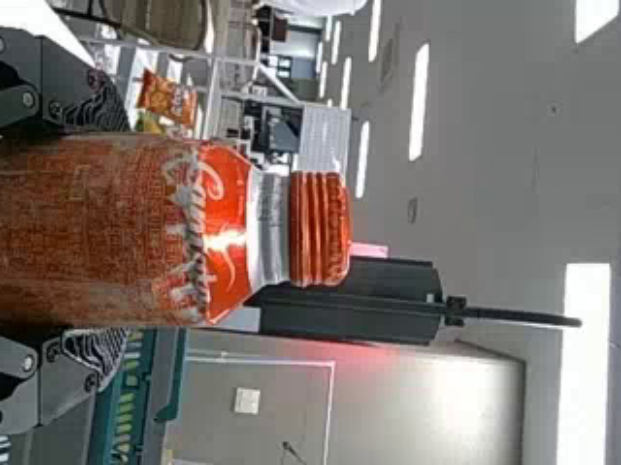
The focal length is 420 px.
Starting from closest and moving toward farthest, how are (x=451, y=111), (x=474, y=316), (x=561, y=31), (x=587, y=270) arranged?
(x=474, y=316) → (x=587, y=270) → (x=561, y=31) → (x=451, y=111)

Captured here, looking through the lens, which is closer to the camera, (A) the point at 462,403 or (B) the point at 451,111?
(A) the point at 462,403

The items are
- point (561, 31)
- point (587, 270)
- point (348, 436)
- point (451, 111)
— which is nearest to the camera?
point (587, 270)

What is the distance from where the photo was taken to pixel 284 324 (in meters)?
1.653

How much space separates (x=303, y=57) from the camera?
8.368 m

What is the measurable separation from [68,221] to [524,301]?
2819 millimetres

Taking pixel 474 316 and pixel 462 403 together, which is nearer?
pixel 474 316

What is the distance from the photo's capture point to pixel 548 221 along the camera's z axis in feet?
8.068

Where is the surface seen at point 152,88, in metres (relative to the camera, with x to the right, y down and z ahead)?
(-0.586, -0.535, 1.512)

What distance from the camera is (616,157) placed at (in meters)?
2.047

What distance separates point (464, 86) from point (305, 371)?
2.860 m

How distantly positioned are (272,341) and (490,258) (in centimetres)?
166.1

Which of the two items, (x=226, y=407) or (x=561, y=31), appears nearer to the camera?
(x=226, y=407)

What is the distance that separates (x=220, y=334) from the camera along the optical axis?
2.280 meters

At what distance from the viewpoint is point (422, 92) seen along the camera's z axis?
4.775 m

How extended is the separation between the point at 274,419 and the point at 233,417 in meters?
0.220

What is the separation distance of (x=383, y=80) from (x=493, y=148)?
12.025 ft

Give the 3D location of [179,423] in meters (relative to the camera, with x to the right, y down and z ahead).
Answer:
(-0.704, 1.025, 2.205)

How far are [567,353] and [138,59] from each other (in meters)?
3.069

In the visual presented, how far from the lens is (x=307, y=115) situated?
1.710m

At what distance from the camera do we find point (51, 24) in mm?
605

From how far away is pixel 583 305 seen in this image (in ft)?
6.744

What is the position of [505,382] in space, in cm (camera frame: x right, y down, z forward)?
(110.0, 85.3, 244.6)
